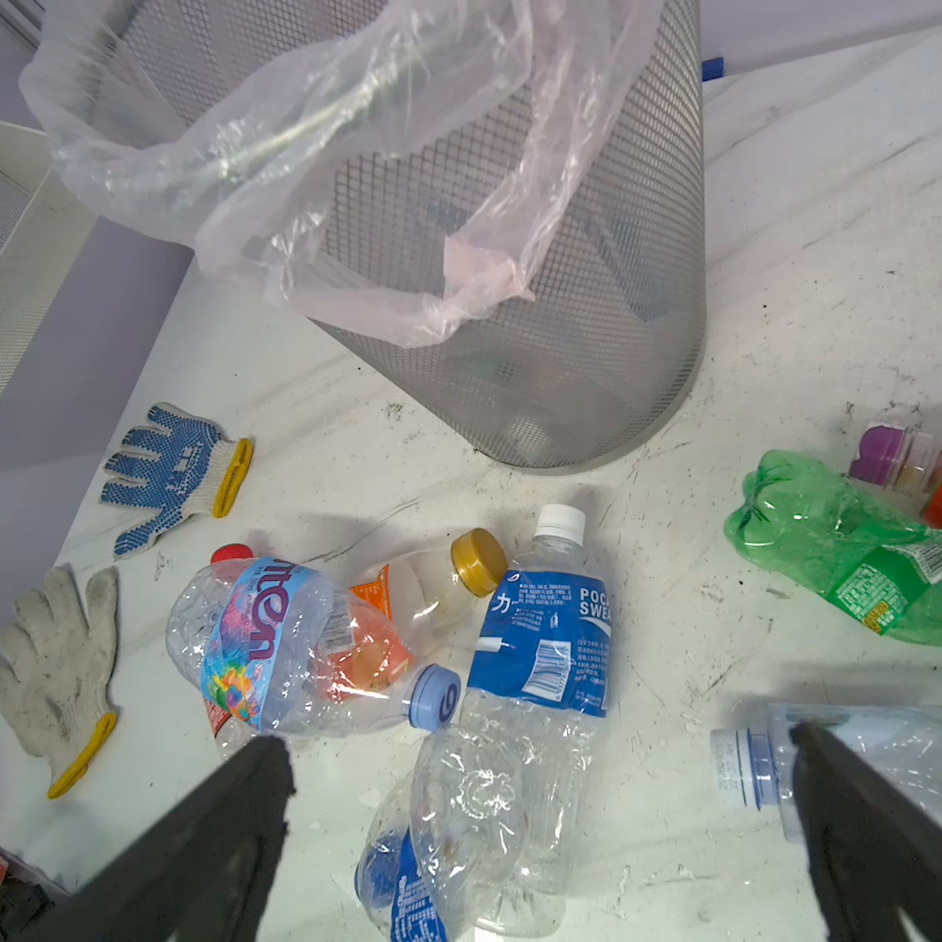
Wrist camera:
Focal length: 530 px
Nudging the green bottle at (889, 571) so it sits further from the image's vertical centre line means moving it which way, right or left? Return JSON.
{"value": "right"}
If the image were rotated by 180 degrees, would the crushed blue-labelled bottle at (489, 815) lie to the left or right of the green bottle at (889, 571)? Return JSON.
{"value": "right"}
